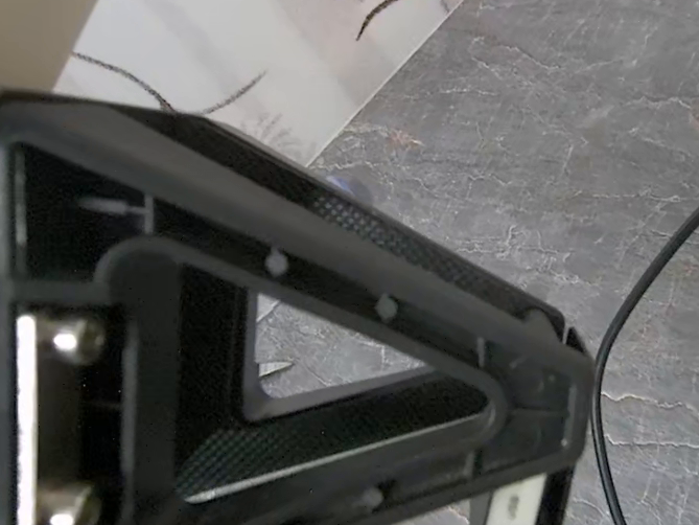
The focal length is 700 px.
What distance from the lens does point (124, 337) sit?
0.096 m

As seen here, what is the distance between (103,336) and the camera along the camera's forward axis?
3.69 inches

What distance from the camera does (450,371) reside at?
0.354 feet

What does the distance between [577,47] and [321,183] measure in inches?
18.20

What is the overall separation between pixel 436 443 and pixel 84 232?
5.6cm

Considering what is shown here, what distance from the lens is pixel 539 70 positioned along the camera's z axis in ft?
1.693

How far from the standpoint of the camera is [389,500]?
0.110 m

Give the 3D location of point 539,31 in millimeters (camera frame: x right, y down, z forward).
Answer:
(152, -169, 539)

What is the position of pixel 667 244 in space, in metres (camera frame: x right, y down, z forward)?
(0.181, -0.010, 0.373)

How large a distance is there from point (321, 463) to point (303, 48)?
0.579 m

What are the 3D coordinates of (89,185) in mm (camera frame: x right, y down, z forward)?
(-28, -8, 88)

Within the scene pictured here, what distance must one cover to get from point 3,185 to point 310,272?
0.037 meters

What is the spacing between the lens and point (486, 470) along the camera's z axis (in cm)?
11.1

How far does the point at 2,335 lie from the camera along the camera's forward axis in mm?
85

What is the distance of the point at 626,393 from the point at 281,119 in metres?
0.423

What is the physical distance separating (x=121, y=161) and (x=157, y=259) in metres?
0.014

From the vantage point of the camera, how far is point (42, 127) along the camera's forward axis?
8.1cm

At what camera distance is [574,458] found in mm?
110
